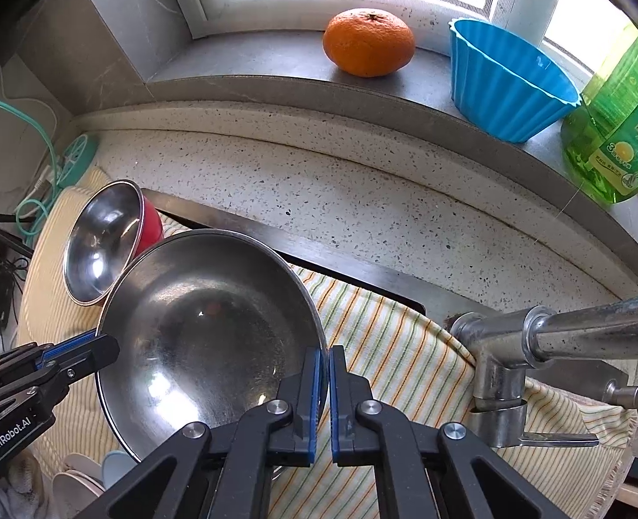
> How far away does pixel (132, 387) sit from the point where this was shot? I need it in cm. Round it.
13 cm
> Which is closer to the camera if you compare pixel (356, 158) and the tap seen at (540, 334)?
the tap seen at (540, 334)
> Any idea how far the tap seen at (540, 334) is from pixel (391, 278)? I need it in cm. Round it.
13 cm
